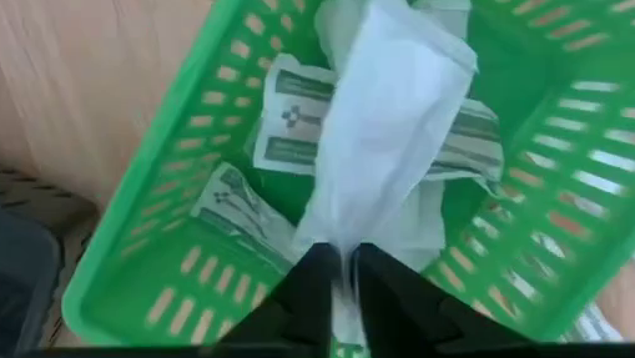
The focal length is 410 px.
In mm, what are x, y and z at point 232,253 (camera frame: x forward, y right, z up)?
(149, -32, -28)

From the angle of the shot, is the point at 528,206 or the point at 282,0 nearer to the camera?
the point at 282,0

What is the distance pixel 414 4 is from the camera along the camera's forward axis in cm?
13.1

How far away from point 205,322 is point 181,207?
38mm

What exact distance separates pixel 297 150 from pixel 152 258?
2.25 inches

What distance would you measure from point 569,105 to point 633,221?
5.0 cm

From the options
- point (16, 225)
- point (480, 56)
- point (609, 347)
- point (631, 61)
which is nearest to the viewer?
point (609, 347)

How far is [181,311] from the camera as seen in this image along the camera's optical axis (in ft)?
0.389

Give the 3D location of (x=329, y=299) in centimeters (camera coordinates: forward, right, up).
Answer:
(7.5, 0.2, -2.2)

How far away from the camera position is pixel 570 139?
0.414ft

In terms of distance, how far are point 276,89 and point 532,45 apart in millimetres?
87

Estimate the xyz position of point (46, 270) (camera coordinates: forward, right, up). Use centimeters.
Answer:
(9.8, -6.8, -2.3)

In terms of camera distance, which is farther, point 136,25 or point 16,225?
point 136,25

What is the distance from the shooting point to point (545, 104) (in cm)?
14.1

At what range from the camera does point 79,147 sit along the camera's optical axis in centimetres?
14.4

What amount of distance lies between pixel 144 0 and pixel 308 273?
110 millimetres

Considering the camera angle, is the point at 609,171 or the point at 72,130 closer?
the point at 609,171

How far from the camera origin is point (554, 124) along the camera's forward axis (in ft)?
0.442

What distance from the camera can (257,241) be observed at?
0.484 feet

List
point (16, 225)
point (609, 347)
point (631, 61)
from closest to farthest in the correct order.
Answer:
1. point (609, 347)
2. point (16, 225)
3. point (631, 61)

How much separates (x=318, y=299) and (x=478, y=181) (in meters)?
0.091

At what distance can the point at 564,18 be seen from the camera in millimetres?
121

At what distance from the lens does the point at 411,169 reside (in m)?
0.109
